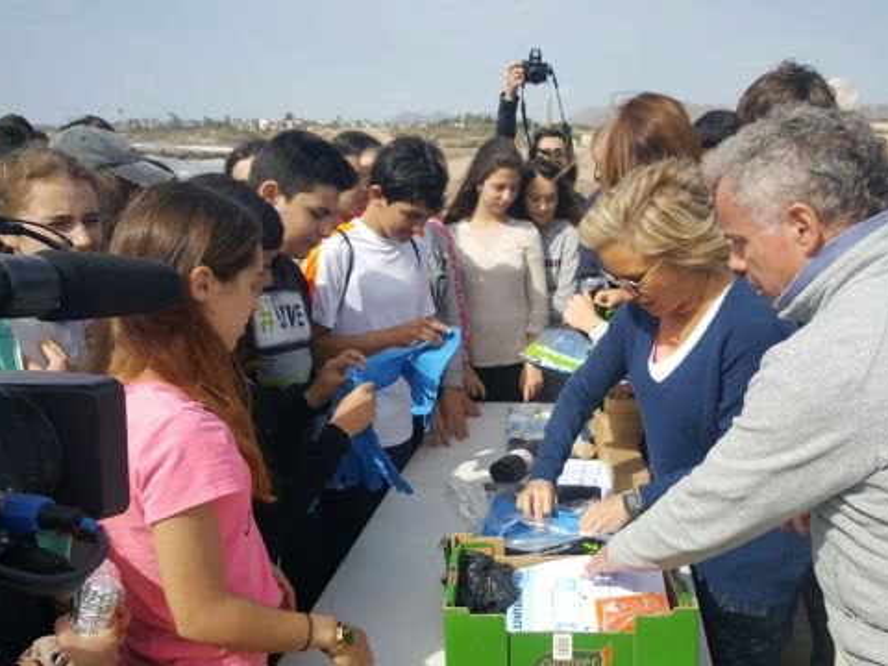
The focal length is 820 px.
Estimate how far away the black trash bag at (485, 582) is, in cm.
149.6
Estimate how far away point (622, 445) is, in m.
2.473
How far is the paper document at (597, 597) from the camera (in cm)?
148.3
